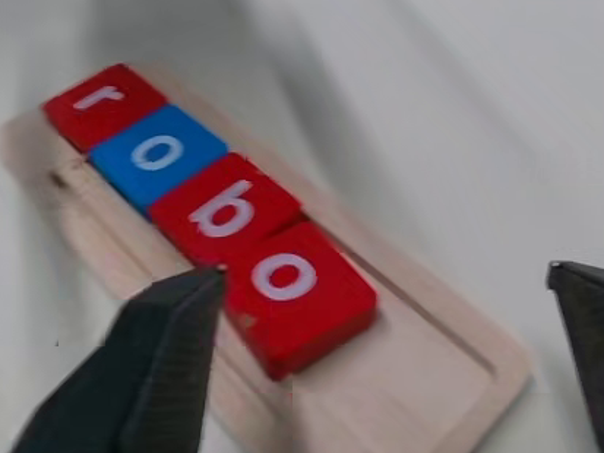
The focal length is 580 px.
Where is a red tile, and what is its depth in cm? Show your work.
Pixel: (110, 101)
Opposite edges: (59, 130), (145, 80)
Size in pixels = √((145 - 59)² + (130 - 80)²) = 99 px
Real size ≈ 3.1 cm
Depth = focal length · real size / size in pixels = 580 · 3.1 / 99 = 18.2 cm
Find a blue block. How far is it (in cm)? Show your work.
Pixel: (165, 148)
Opposite edges: (114, 185), (196, 123)
Size in pixels = √((196 - 114)² + (185 - 123)²) = 103 px
Real size ≈ 3.0 cm
Depth = focal length · real size / size in pixels = 580 · 3.0 / 103 = 16.9 cm
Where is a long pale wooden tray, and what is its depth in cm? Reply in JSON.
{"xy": [363, 434], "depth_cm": 12.8}
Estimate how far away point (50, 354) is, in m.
0.149
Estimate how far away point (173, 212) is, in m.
0.154
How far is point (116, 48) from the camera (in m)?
0.227
